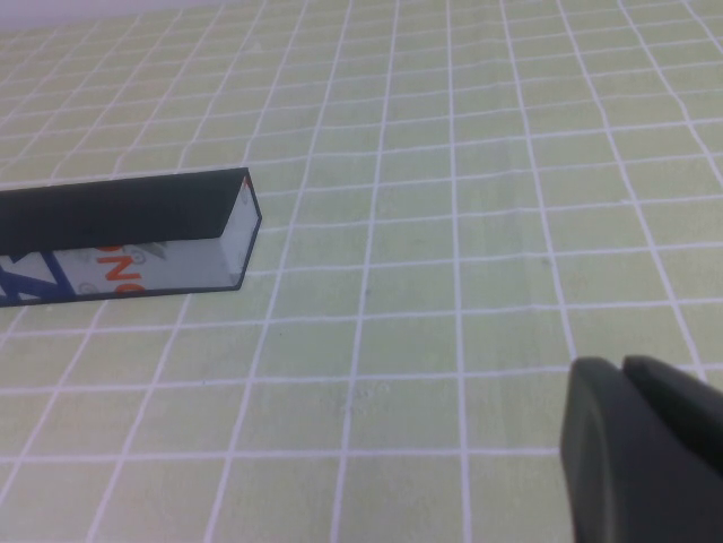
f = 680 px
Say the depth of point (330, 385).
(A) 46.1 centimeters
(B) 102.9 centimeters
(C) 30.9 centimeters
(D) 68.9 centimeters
C
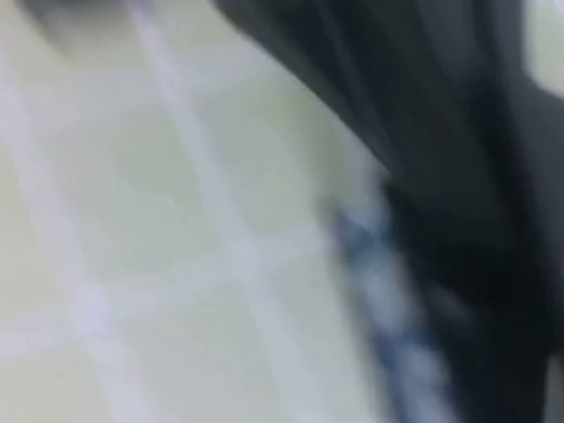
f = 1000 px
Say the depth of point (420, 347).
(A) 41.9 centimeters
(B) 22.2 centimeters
B
